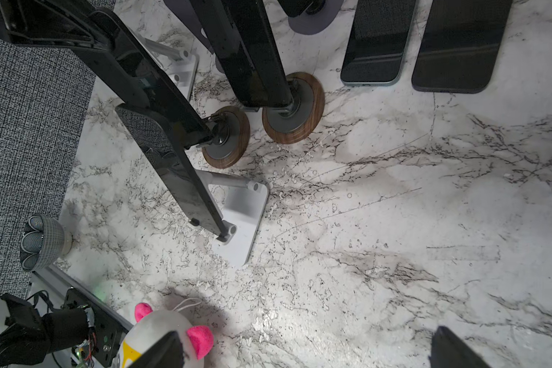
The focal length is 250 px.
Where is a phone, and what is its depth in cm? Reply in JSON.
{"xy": [466, 23], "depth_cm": 24.8}
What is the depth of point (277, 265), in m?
0.315
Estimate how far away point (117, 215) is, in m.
0.493
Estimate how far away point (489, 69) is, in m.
0.234
